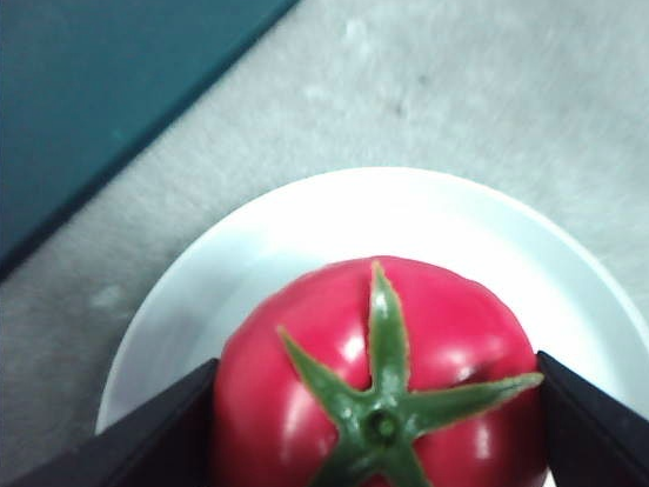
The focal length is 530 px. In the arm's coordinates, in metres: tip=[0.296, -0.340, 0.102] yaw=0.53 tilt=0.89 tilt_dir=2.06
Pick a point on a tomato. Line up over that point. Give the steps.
Tomato: at (349, 360)
Going straight down, the gripper lands at: (384, 370)
Gap right in the picture ~ -0.007 m
Gap up in the picture ~ -0.003 m
Picture right, in the arm's axes = (cos(yaw), sin(yaw)) = (cos(0.53), sin(0.53)) = (0.863, 0.506)
Picture up, in the arm's axes = (-sin(yaw), cos(yaw)) = (-0.506, 0.863)
Move = gap right * picture right + gap up * picture up = -0.007 * (0.863, 0.506) + (-0.003) * (-0.506, 0.863) = (-0.005, -0.006) m
Goal = tip + move = (0.296, -0.340) + (-0.005, -0.006) = (0.291, -0.346) m
Distance to move = sqrt((-0.005)**2 + (-0.006)**2) = 0.008 m
Lined up already (within 0.02 m)? 0.008 < 0.02, so yes
